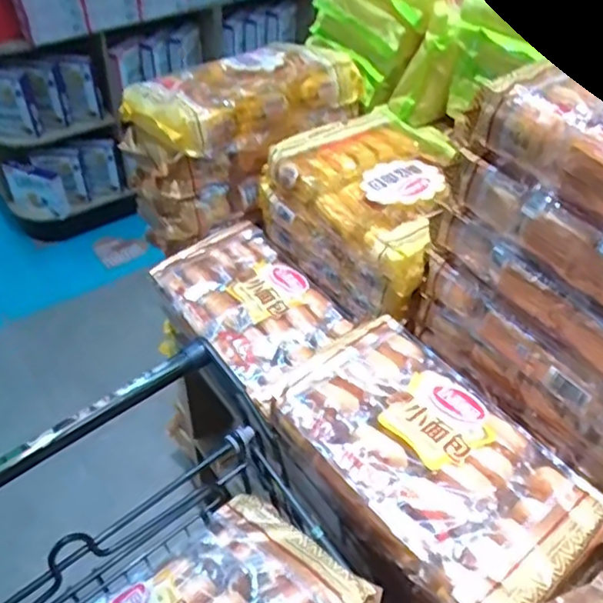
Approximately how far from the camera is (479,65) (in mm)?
807

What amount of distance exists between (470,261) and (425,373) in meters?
0.14

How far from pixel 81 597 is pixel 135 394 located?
0.21 metres

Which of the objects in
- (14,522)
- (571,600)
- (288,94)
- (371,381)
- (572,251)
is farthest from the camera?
(14,522)

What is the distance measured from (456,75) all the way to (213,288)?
454 millimetres

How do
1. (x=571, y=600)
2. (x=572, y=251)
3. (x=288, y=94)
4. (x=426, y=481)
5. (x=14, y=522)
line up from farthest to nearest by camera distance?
(x=14, y=522)
(x=288, y=94)
(x=426, y=481)
(x=572, y=251)
(x=571, y=600)

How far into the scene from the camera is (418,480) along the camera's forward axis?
2.072 ft

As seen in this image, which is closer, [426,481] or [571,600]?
[571,600]

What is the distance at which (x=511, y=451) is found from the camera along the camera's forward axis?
2.156 ft

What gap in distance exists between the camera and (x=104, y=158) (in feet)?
6.20

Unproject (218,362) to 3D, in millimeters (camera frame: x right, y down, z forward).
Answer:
(-96, 71, 714)

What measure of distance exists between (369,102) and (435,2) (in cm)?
18.0

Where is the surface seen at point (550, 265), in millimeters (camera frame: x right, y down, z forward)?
(226, -32, 559)

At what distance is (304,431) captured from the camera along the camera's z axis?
67.5cm

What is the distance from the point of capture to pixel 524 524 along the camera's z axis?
600 millimetres

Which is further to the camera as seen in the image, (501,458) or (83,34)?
(83,34)

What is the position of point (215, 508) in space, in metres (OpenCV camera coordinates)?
(-0.096, 0.232, 0.688)

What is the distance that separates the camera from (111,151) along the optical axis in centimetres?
188.3

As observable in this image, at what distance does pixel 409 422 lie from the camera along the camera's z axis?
0.67 metres

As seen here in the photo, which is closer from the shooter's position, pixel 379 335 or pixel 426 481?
pixel 426 481

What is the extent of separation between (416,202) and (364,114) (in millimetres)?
229

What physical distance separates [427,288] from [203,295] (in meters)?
0.34

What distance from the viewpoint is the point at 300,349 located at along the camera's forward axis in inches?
32.39
